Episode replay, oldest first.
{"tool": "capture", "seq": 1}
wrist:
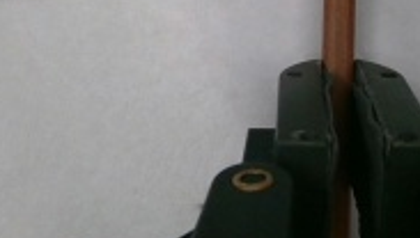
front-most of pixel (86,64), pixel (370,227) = pixel (370,227)
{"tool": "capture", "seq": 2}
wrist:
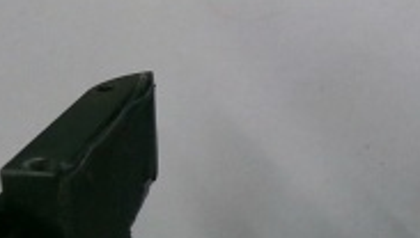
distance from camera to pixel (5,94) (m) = 0.181
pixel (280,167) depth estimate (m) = 0.143
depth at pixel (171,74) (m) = 0.172
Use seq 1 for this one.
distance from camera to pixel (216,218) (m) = 0.064
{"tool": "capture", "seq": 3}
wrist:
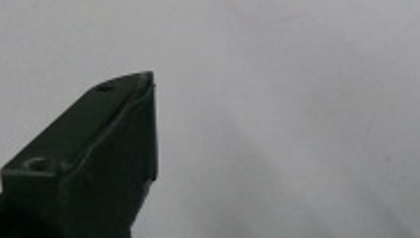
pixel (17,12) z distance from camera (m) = 0.198
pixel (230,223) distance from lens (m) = 0.135
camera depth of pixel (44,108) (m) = 0.169
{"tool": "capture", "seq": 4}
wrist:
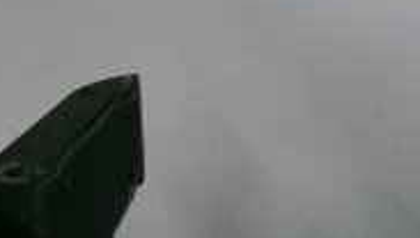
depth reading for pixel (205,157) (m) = 0.144
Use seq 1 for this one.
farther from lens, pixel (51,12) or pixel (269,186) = pixel (51,12)
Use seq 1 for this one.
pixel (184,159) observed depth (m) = 0.112
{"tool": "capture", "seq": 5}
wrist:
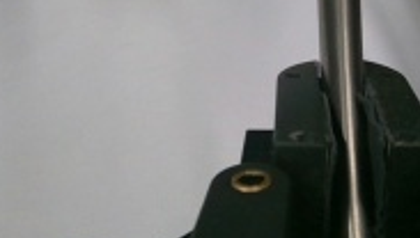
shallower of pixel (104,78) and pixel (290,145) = pixel (290,145)
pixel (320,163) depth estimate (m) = 0.069
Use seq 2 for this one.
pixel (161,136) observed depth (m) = 0.158
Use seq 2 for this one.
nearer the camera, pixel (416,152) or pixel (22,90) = pixel (416,152)
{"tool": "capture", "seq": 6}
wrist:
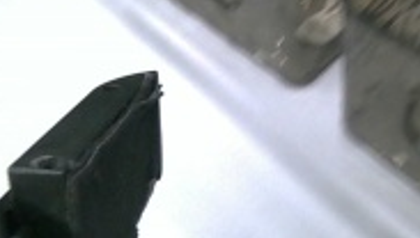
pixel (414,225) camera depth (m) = 0.185
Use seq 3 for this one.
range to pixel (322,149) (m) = 0.141
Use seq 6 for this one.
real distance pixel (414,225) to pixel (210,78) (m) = 0.116
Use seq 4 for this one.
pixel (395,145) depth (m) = 0.133
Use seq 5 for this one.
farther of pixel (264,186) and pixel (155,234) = pixel (155,234)
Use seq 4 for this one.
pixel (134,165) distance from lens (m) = 0.095
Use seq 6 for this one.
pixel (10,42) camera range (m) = 0.293
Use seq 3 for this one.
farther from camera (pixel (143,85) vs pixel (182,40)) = pixel (182,40)
